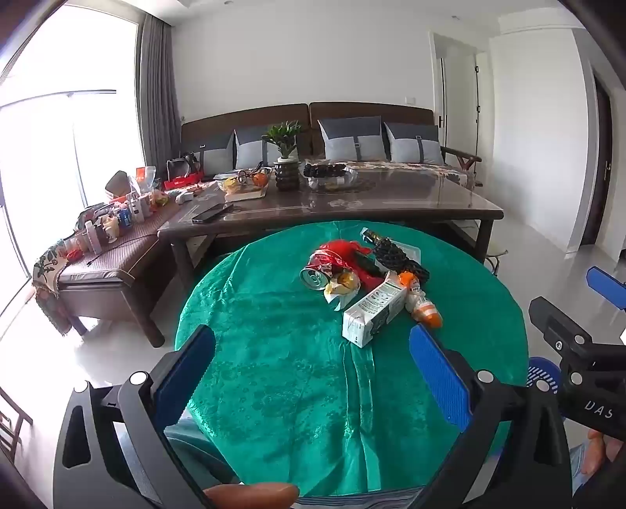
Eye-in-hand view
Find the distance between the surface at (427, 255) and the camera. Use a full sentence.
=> The distance between the camera and the surface at (427, 255) comes out to 53 cm.
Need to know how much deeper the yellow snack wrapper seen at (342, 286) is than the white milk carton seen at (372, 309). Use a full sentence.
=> The range offset of the yellow snack wrapper seen at (342, 286) beyond the white milk carton seen at (372, 309) is 6 cm.
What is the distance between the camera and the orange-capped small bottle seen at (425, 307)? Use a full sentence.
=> The orange-capped small bottle seen at (425, 307) lies at roughly 33 cm from the camera.
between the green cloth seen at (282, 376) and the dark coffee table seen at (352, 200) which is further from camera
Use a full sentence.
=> Out of the green cloth seen at (282, 376) and the dark coffee table seen at (352, 200), the one further from the camera is the dark coffee table.
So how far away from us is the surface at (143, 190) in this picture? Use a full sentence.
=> Looking through the camera, the surface at (143, 190) is about 111 cm away.
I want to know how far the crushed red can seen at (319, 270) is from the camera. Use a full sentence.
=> The distance between the camera and the crushed red can seen at (319, 270) comes out to 41 cm.
